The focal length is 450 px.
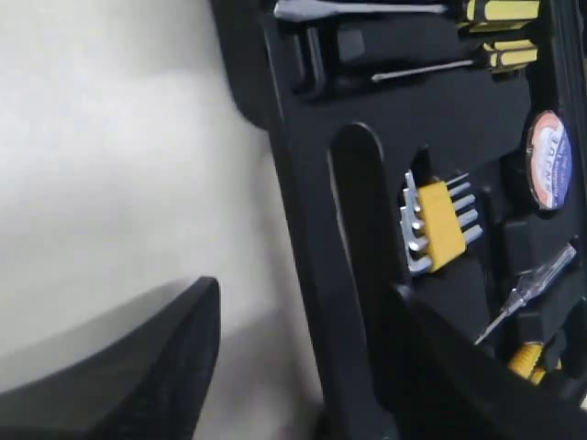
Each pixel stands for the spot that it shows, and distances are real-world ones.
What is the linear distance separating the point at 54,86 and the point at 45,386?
0.074 m

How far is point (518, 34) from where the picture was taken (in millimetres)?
242

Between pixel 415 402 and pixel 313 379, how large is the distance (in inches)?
2.90

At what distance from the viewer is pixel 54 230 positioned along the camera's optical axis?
0.109 meters

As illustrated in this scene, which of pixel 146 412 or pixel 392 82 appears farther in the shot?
pixel 392 82

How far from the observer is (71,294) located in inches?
4.39

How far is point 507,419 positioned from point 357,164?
0.311 ft

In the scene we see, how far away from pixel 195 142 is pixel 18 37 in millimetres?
49

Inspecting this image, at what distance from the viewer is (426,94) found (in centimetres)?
17.1

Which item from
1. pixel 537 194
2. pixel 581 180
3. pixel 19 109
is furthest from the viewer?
pixel 581 180

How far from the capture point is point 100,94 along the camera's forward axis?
117 mm

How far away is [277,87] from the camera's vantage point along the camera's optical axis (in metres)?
0.119

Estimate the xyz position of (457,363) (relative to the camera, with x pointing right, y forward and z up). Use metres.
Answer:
(0.029, 0.080, -0.028)

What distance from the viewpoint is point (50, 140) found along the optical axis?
109mm

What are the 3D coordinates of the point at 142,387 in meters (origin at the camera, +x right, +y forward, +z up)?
(-0.022, 0.066, -0.027)

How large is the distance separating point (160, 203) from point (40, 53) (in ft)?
0.151

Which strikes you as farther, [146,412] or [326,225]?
[326,225]

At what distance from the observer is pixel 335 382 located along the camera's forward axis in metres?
0.132

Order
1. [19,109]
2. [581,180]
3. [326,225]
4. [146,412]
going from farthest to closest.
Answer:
[581,180] > [326,225] > [19,109] > [146,412]

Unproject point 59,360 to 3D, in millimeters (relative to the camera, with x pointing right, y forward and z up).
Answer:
(-56, 109, -38)

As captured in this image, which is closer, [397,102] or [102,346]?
[102,346]

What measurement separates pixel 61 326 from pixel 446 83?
15.6 centimetres

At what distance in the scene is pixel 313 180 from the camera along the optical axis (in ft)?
0.420
